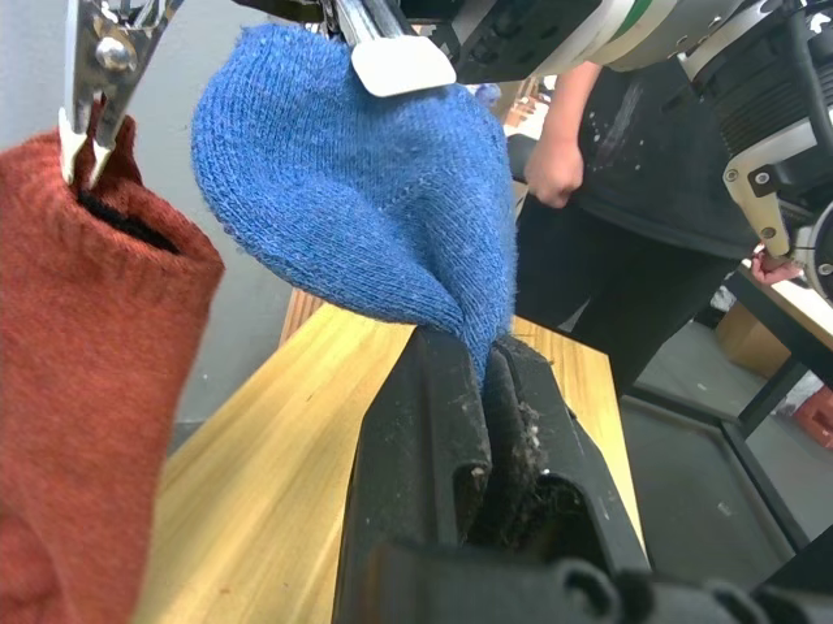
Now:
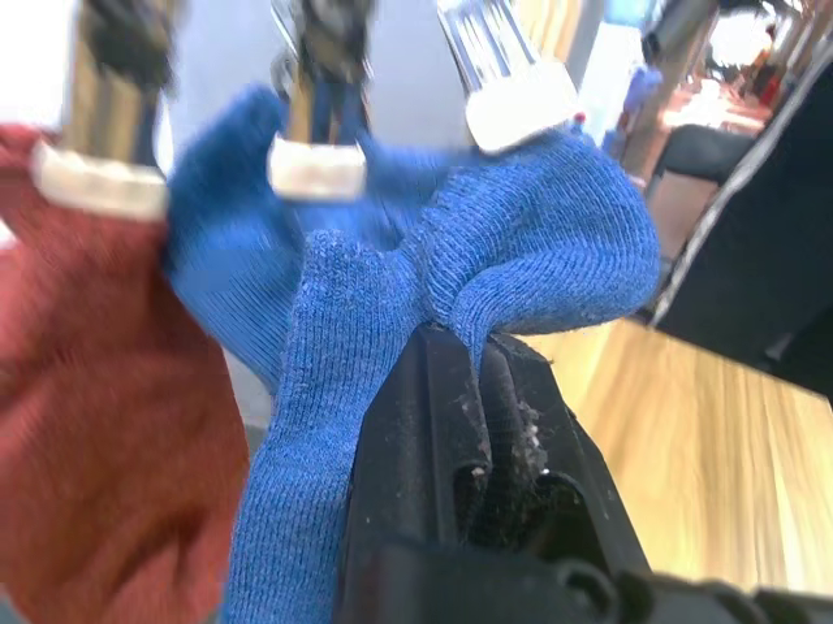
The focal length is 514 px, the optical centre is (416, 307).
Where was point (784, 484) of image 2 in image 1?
hidden
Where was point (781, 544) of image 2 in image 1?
hidden
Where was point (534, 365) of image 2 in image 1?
on the gripper
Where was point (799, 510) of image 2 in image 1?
hidden
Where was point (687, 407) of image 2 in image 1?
hidden
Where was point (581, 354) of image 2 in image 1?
hidden
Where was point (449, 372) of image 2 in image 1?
on the gripper
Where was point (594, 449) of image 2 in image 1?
on the gripper
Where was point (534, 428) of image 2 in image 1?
on the gripper
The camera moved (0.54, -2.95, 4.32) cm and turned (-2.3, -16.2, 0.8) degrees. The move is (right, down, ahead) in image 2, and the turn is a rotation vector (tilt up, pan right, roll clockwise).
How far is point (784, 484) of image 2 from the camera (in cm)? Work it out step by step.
Match in image 1: hidden, so can't triangulate
Estimated depth ~ 33.4 cm
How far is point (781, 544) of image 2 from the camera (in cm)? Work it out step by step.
Match in image 1: hidden, so can't triangulate
Estimated depth ~ 29.7 cm
